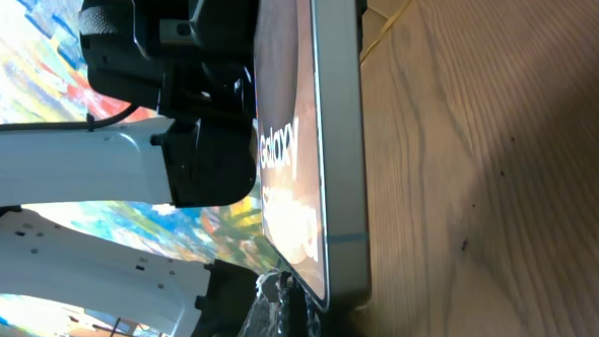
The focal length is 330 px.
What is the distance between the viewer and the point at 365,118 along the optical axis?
0.58 m

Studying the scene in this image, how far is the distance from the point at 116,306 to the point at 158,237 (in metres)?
1.25

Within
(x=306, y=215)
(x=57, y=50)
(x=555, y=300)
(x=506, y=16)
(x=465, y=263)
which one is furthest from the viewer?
(x=57, y=50)

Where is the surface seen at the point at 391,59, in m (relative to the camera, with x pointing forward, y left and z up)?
(0.583, -0.160, 0.191)

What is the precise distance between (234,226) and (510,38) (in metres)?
1.15

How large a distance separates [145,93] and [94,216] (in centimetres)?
143.8

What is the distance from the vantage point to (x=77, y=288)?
27.3cm

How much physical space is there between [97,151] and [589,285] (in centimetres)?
31.6

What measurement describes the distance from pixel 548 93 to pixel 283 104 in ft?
0.92

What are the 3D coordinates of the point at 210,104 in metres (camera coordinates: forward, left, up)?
(0.224, 0.061, 0.044)

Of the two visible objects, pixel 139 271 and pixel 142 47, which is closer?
pixel 142 47

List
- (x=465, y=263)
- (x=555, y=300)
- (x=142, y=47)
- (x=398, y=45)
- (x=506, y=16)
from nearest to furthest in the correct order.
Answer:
1. (x=142, y=47)
2. (x=555, y=300)
3. (x=465, y=263)
4. (x=506, y=16)
5. (x=398, y=45)

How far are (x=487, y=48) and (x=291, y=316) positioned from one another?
1.272 ft

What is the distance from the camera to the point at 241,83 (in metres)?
0.18

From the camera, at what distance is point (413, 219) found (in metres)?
0.35

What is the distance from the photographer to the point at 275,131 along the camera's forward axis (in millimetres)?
90

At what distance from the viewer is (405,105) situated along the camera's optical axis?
47.1cm

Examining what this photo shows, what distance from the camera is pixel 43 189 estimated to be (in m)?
0.23

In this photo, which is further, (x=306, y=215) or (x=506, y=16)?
(x=506, y=16)

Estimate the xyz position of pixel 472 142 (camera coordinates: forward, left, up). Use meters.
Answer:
(0.321, -0.166, 0.025)

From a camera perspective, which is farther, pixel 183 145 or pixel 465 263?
pixel 465 263

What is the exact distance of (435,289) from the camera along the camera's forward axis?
11.35 inches

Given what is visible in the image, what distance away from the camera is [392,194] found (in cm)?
40.9
